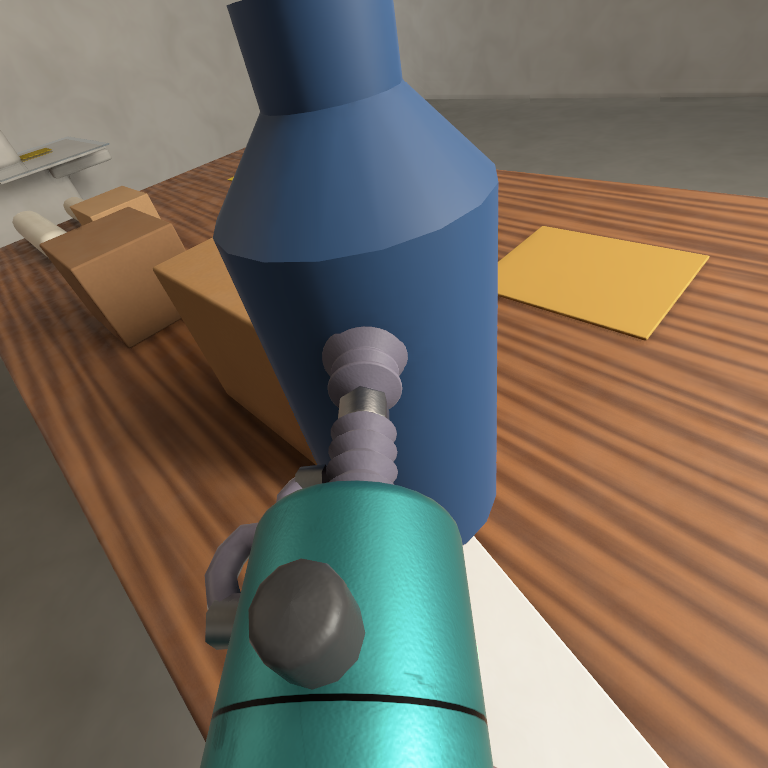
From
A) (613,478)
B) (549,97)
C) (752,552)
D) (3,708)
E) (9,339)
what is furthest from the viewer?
(549,97)

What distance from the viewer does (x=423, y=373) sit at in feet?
0.43

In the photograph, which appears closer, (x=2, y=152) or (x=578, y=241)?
(x=578, y=241)

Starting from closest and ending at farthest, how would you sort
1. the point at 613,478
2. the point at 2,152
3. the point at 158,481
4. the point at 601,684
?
1. the point at 601,684
2. the point at 613,478
3. the point at 158,481
4. the point at 2,152

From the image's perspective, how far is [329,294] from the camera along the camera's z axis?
0.358 ft

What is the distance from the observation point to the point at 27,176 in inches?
123.11

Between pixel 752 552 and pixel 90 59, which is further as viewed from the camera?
pixel 90 59

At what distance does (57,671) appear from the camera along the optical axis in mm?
1320

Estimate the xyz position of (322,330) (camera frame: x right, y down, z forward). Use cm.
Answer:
(-1.7, -1.5, 11.8)

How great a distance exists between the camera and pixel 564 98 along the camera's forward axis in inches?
195.95

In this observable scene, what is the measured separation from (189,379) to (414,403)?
80.4 centimetres

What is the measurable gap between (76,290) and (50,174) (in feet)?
10.36

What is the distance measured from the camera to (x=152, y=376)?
0.87 meters

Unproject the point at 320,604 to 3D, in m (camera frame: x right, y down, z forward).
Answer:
(-0.007, 0.024, 0.047)

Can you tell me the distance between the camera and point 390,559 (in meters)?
0.06

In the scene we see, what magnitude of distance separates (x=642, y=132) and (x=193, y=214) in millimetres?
4025

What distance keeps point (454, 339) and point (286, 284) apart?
2.02 inches

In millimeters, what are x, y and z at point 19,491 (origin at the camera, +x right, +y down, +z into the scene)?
(-1629, 481, 1908)

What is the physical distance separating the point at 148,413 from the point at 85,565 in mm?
1203

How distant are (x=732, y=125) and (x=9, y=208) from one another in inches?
224.11

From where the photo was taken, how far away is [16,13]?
11.184 feet

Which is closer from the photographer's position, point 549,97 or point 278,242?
point 278,242

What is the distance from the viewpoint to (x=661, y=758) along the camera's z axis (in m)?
0.35
